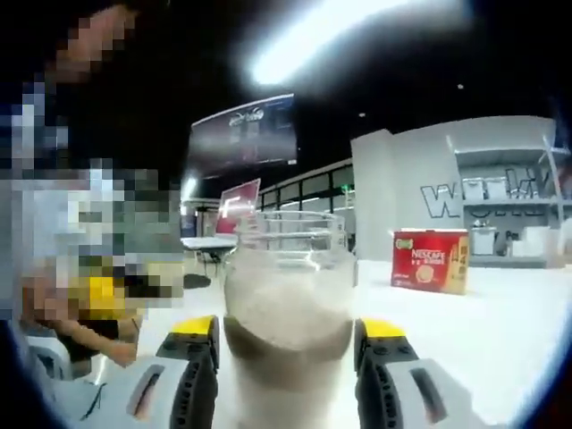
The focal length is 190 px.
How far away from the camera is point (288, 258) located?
2.84 inches

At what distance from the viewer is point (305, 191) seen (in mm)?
4682

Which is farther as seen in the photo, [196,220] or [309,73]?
[196,220]

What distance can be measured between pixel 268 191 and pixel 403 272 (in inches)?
215.87

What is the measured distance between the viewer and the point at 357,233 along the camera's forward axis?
108.28 inches

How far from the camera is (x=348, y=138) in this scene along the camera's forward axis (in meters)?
2.818

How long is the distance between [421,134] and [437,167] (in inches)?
22.64

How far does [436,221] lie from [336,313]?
9.000 feet

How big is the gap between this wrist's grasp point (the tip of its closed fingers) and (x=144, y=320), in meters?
0.311

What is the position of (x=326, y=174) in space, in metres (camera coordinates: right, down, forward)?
(0.898, -1.299, 4.120)

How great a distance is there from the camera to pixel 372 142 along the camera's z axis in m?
2.503

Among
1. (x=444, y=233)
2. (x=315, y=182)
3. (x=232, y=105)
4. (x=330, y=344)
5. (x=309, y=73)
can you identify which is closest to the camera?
(x=330, y=344)

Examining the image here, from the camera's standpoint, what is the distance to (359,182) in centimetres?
271.6

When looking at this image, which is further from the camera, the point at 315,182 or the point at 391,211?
the point at 315,182

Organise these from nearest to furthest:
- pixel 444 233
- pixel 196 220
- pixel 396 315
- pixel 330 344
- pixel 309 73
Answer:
pixel 330 344
pixel 396 315
pixel 444 233
pixel 309 73
pixel 196 220

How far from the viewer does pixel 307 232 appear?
0.076 m

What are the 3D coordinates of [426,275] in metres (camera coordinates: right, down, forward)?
(0.387, 0.122, 0.412)

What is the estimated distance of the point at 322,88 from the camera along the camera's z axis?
1761mm

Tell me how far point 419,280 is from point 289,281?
53.1 centimetres

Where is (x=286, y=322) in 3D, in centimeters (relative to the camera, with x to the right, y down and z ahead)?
(0.0, 3.4, 6.6)

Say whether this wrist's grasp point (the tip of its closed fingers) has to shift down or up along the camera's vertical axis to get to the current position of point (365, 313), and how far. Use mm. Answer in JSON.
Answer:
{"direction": "down", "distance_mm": 111}

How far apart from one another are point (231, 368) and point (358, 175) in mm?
3004

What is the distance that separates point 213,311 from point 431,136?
3116 mm

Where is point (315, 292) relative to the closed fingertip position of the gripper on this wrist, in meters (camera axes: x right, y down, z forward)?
(-0.001, -0.032, -0.059)

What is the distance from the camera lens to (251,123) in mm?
727

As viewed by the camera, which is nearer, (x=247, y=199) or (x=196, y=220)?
(x=247, y=199)

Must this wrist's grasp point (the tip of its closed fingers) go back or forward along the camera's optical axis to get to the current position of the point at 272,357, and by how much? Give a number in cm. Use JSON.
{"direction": "back", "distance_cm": 6.2}
